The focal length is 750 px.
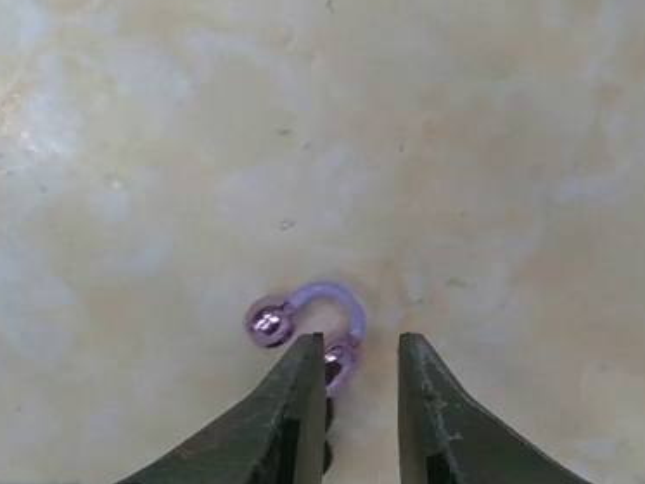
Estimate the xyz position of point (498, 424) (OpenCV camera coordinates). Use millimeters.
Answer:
(24, 25, 100)

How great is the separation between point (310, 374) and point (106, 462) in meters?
0.101

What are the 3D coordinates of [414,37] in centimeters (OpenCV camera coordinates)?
(2.2, -4.8, 17.5)

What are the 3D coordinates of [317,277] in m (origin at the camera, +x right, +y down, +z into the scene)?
(-0.001, 0.009, 0.191)

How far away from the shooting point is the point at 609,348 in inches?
7.85

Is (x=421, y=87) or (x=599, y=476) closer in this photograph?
(x=421, y=87)

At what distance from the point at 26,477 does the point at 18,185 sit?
80mm

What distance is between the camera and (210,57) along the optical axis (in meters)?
0.175

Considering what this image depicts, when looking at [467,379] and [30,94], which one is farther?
[467,379]

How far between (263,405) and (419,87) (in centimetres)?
9.8

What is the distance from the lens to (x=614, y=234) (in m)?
0.190

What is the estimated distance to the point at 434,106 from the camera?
17.9 cm

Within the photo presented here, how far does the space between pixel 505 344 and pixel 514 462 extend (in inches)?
4.52

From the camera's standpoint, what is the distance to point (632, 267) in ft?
0.632

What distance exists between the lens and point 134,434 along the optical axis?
0.664ft

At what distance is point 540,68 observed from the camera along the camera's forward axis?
177 mm

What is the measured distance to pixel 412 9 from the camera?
0.173 metres

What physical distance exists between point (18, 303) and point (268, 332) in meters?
0.062

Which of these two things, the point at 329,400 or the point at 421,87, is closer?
the point at 421,87

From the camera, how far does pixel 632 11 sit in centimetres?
17.4

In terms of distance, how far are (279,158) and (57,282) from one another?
0.063 metres
